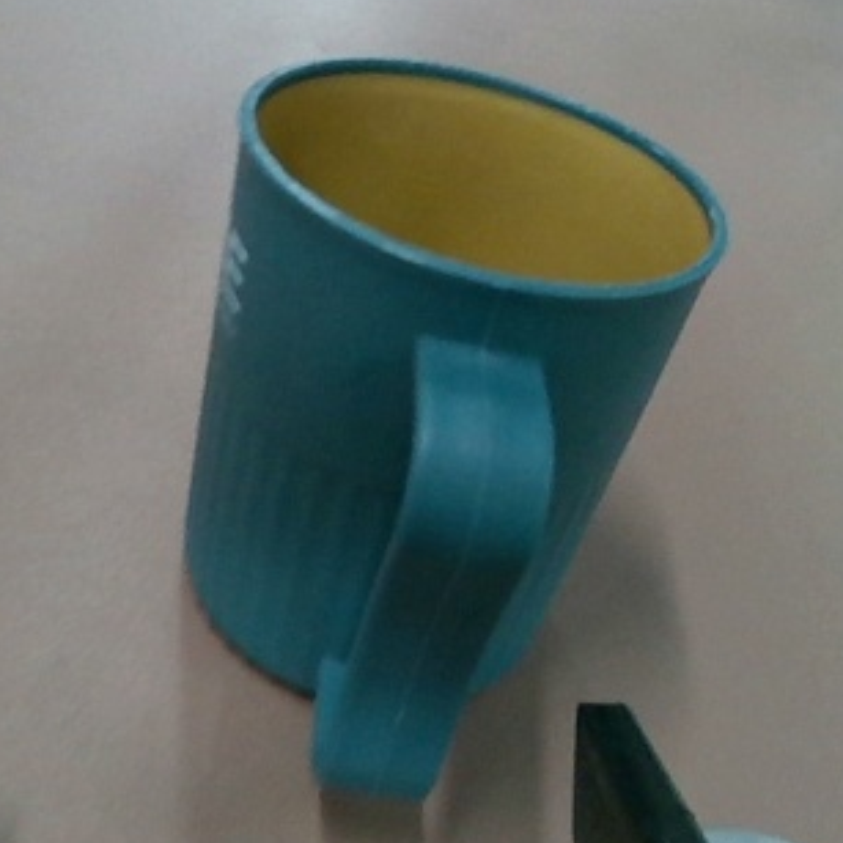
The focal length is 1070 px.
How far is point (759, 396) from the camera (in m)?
0.307
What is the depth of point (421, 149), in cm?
20.5
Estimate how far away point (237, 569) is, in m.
0.185
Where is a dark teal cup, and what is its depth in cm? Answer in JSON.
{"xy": [418, 437], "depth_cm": 13.1}
